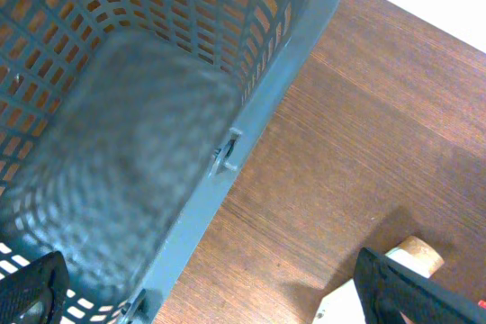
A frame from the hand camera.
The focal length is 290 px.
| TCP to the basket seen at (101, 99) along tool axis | 35.1cm. |
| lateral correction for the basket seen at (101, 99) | 16.5cm left. |
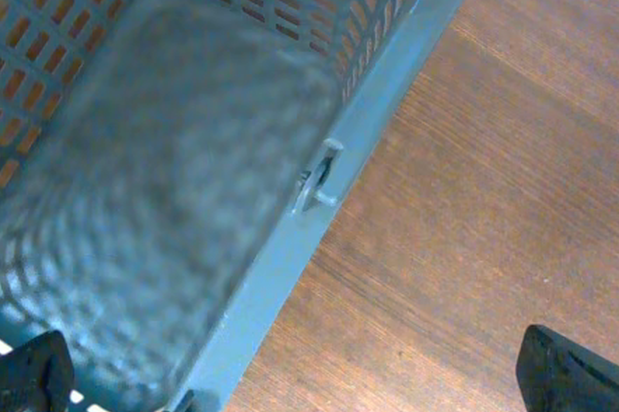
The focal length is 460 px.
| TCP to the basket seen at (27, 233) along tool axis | 28.5cm. |
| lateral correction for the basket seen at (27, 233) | 25.0cm left. |
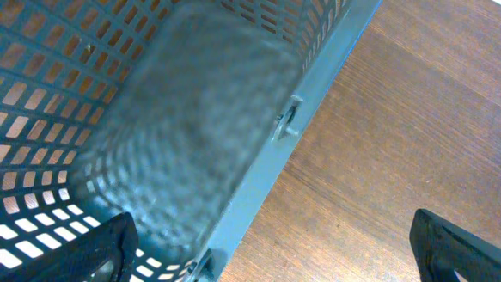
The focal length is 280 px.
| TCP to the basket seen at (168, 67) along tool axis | 35.1cm. |
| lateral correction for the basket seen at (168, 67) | 16.5cm left. |
